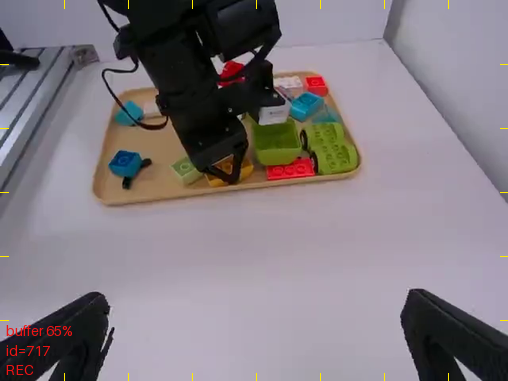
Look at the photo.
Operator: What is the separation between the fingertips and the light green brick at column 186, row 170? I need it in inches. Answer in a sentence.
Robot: The gap between the jaw tips and the light green brick at column 186, row 170 is about 13.5 in.
